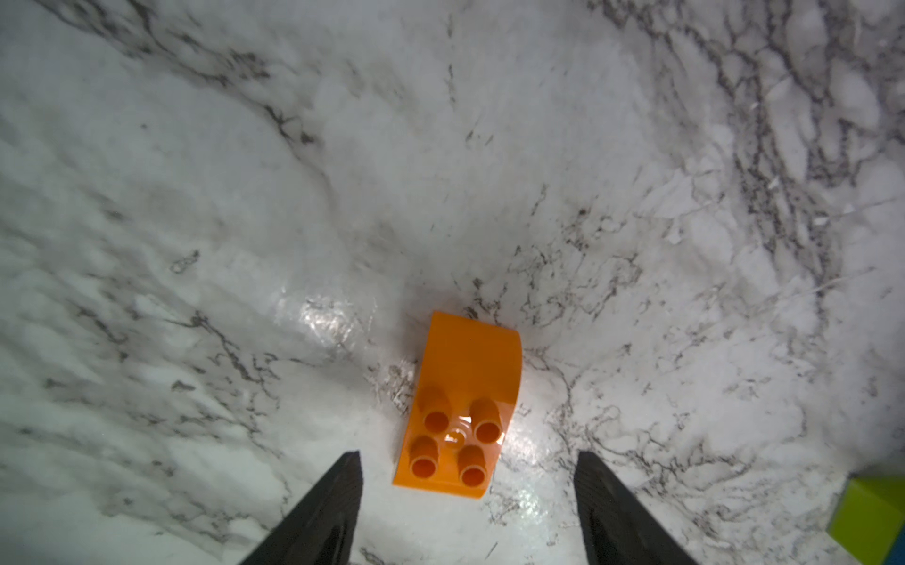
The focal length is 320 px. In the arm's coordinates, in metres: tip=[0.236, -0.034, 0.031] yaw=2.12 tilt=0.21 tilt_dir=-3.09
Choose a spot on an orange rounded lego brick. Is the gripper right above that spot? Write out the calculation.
Orange rounded lego brick: pixel (458, 407)
Spot straight below the gripper: (462, 460)
Offset right in the image ~ 0.000 m
Offset up in the image ~ 0.017 m
Image right, in the arm's axes = (cos(yaw), sin(yaw)) = (cos(2.12), sin(2.12)) = (-0.522, 0.853)
Image up, in the arm's axes = (-sin(yaw), cos(yaw)) = (-0.853, -0.522)
Move = offset right * image right + offset up * image up = 0.000 * (-0.522, 0.853) + 0.017 * (-0.853, -0.522) = (-0.015, -0.009) m
New position = tip + move = (0.236, -0.034) + (-0.015, -0.009) = (0.221, -0.043) m
Distance to move = sqrt((-0.015)**2 + (-0.009)**2) = 0.017 m
Lined up (within 0.02 m)? 0.017 < 0.02, so yes
